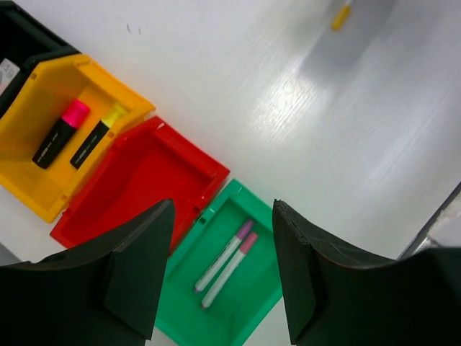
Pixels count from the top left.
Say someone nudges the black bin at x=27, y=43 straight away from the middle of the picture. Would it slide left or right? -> left
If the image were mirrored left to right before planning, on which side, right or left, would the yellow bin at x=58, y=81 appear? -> right
